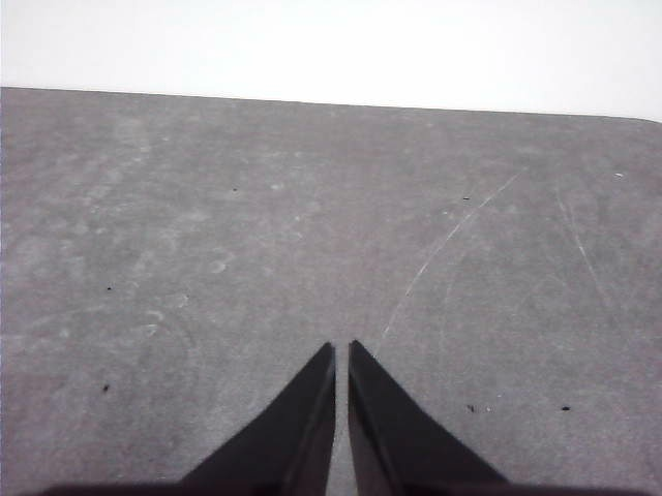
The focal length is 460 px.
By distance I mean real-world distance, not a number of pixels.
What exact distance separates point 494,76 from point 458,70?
53mm

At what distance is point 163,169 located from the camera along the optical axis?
0.475 m

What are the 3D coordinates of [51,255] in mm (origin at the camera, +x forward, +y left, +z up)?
(344, 211, -7)

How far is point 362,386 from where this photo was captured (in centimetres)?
9.6

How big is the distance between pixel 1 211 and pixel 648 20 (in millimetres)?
777

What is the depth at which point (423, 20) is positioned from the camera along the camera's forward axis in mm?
615

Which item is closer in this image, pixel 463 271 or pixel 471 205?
pixel 463 271

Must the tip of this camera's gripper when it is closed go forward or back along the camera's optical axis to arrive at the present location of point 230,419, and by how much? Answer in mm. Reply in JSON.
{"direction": "forward", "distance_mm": 116}

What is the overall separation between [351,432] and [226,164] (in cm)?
41.9

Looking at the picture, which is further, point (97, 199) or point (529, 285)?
point (97, 199)

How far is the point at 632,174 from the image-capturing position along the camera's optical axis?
0.535 meters

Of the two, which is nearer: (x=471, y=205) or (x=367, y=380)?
(x=367, y=380)

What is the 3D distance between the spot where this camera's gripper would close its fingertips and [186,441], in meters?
0.144

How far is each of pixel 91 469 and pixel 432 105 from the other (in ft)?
2.026

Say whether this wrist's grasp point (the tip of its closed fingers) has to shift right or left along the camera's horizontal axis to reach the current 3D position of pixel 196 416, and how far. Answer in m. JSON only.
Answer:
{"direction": "left", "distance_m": 0.074}

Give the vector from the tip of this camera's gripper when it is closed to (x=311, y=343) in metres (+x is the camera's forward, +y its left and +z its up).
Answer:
(0.164, 0.018, -0.030)

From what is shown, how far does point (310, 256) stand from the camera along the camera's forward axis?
364mm

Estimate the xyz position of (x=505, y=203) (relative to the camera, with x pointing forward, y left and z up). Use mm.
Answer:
(459, -163, 43)

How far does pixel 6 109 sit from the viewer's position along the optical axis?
592 millimetres

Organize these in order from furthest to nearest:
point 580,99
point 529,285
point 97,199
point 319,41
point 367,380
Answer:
point 580,99, point 319,41, point 97,199, point 529,285, point 367,380

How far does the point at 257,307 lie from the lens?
1.022ft

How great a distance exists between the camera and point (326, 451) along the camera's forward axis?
0.103 m

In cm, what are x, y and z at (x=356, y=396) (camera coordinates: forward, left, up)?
(10.0, -0.4, -3.2)

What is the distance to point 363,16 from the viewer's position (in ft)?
2.005

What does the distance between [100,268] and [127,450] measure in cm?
15.7

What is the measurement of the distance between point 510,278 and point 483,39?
416 millimetres

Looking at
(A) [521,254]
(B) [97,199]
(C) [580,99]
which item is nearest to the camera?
(A) [521,254]
